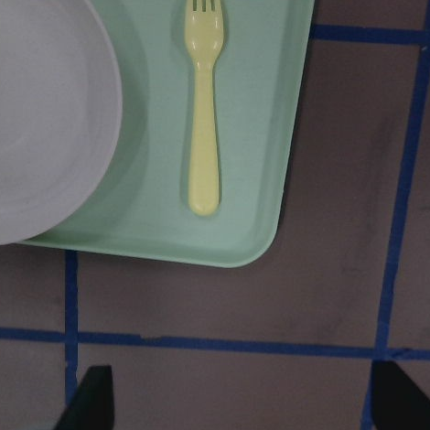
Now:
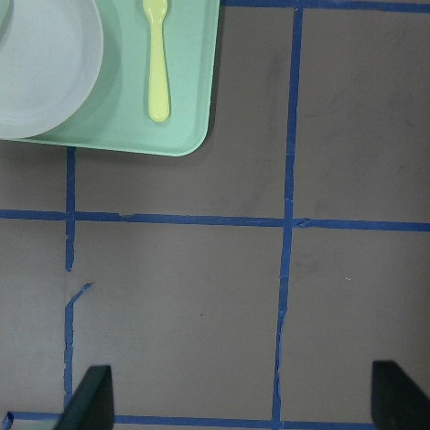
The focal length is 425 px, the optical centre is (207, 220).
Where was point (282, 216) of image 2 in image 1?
[372, 345]
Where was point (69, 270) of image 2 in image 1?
hidden
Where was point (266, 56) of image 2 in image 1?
[370, 119]
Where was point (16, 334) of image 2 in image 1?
out of view
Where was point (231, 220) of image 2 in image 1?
[299, 349]
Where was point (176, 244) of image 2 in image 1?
[220, 378]
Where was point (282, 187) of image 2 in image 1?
[375, 306]
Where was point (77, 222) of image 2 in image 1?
[80, 345]
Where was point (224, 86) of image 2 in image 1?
[303, 163]
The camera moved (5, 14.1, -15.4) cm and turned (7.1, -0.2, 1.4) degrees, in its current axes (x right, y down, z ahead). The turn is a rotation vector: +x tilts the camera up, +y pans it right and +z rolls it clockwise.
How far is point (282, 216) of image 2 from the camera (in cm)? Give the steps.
Same point in image 1: (372, 345)
Lens distortion: small
With the camera's turn undone = (372, 345) rotated by (-7.1, 0.2, -1.4) degrees = (385, 401)
Disparity in y = 401 - 216 = 185 px
Pixels from centre = 401 - 220 = 181 px
Depth = (focal length * move down - pixels from centre * move ahead) / disparity = (425 * 14.1 - 181 * (-15.4)) / 185 = (5992.5 - (-2787.4)) / 185 = 8779.9 / 185 = 47.5 cm
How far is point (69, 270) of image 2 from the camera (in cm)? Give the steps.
Same point in image 1: hidden, so can't triangulate
Depth ~ 47.9 cm
